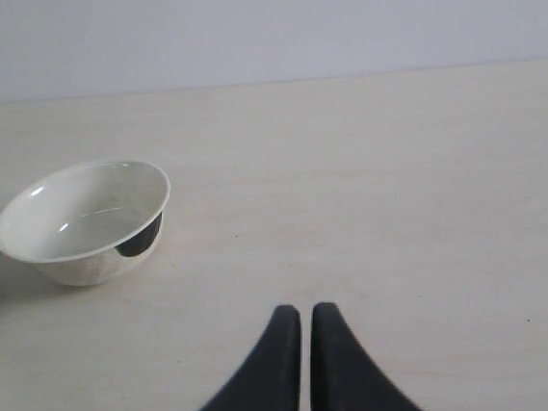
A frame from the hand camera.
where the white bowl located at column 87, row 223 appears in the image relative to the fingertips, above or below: Above
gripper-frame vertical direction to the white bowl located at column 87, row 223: Down
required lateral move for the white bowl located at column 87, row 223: Left
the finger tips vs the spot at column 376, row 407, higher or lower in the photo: Higher
